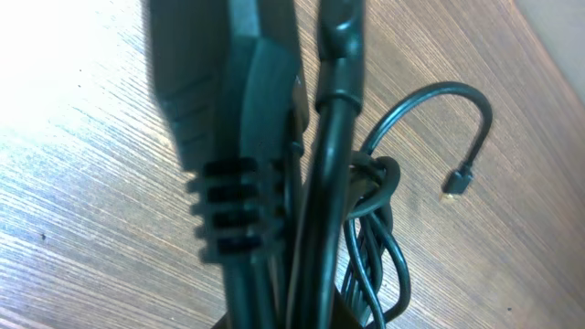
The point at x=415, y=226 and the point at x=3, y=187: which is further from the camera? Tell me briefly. The point at x=415, y=226 is more distant.
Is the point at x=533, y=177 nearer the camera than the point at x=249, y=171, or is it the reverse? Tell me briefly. The point at x=249, y=171 is closer.
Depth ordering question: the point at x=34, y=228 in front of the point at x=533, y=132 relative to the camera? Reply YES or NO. YES
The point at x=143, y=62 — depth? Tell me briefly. Depth: 19.9 cm.
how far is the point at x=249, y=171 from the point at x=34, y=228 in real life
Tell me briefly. That's roughly 19.6 cm.
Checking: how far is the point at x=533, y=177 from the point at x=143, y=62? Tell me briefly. I get 46.2 cm.
